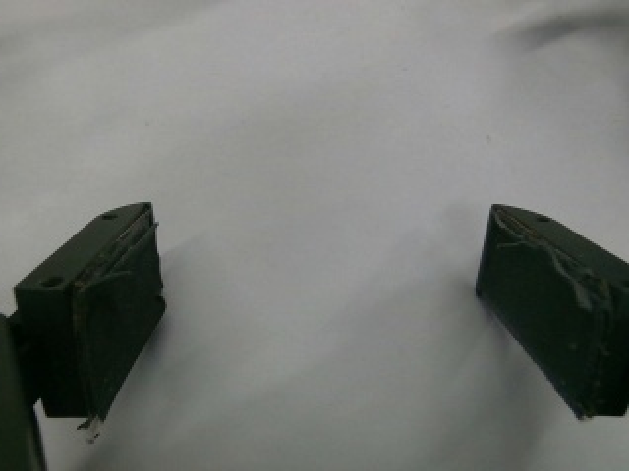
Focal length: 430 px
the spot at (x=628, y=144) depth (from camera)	130 millimeters.
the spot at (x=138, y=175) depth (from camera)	115 millimeters.
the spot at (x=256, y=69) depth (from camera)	134 millimeters.
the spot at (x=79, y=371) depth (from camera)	63 millimeters.
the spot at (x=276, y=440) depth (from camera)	90 millimeters.
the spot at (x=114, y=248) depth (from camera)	74 millimeters.
